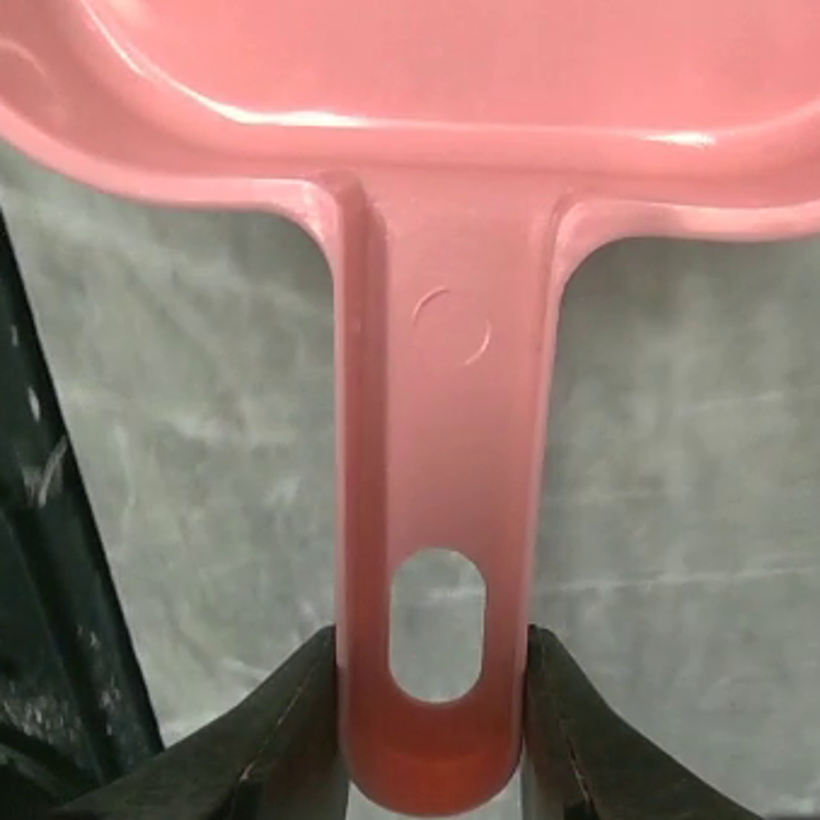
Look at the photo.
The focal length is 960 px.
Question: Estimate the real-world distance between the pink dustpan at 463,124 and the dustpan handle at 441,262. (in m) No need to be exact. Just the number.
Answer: 0.03

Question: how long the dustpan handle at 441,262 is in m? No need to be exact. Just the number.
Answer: 0.09

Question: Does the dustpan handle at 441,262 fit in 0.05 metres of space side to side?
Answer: yes

